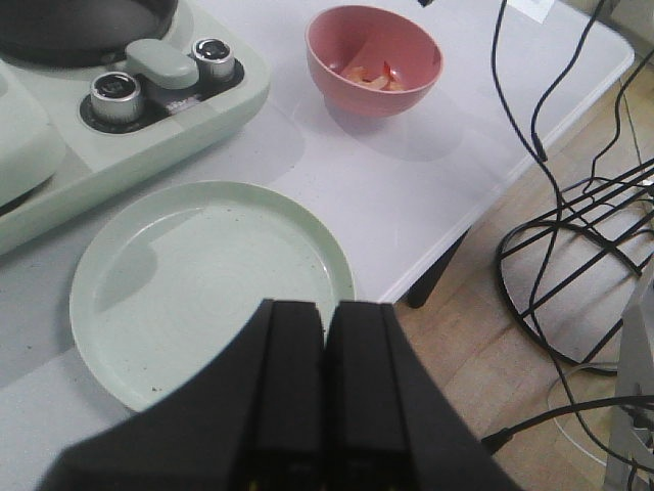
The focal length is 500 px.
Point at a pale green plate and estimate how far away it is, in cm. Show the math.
Location: (178, 271)
Edges: (73, 334), (321, 223)
Size in pixels = sqrt((321 - 73)^2 + (334 - 223)^2) = 272 px
Real size ≈ 18.4 cm
Distance = focal length * real size / size in pixels = 500 * 18.4 / 272 = 33.8 cm
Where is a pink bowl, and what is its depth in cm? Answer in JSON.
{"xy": [348, 36], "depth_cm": 52.3}
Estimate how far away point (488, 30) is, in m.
0.658
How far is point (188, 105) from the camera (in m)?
0.383
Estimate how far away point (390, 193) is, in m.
0.454
